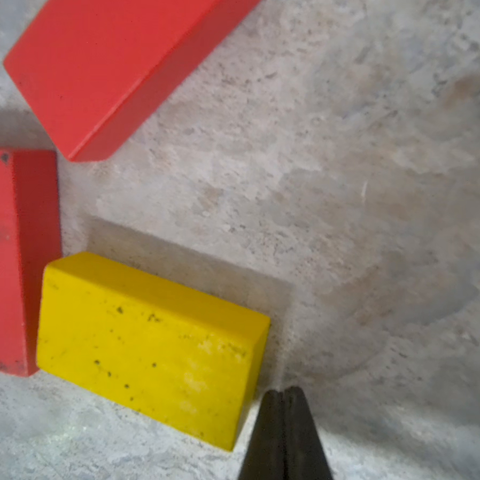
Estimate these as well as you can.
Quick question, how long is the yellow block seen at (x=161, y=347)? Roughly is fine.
6 centimeters
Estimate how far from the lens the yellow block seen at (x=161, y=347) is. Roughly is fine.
9 centimeters
